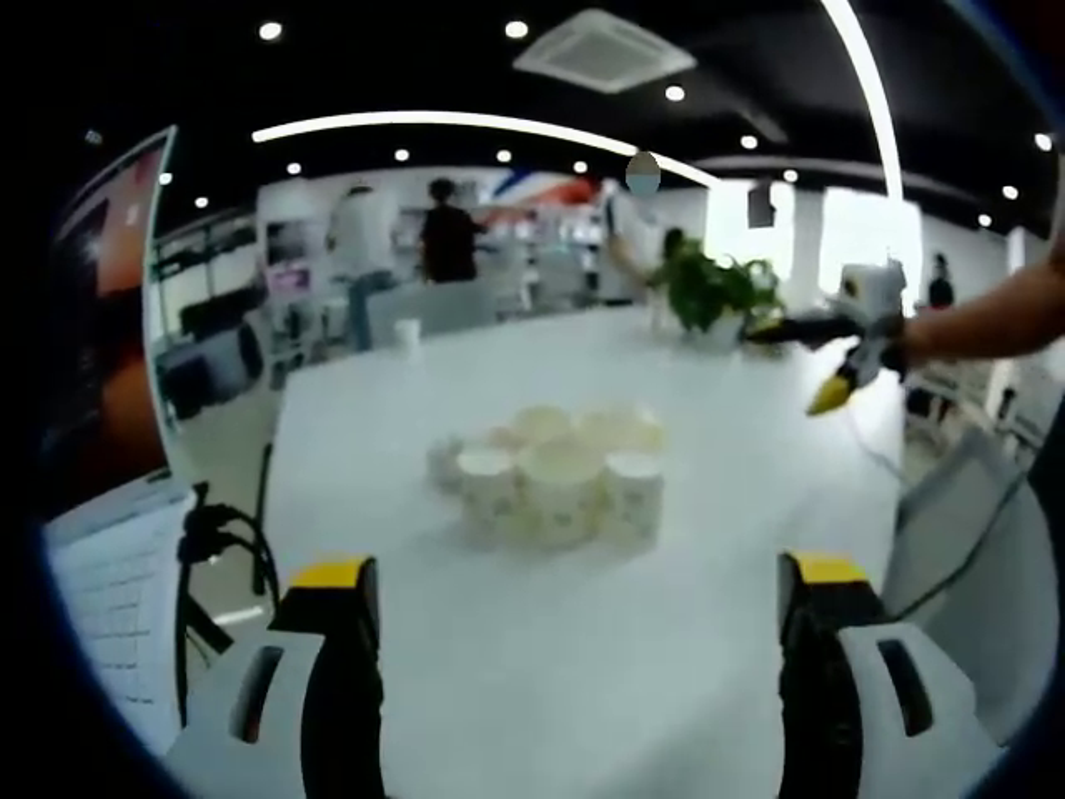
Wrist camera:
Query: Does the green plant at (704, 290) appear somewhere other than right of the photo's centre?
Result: no
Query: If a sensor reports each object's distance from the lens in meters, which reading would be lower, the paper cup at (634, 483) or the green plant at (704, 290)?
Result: the paper cup
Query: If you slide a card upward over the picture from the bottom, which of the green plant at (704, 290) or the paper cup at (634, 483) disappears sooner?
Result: the paper cup
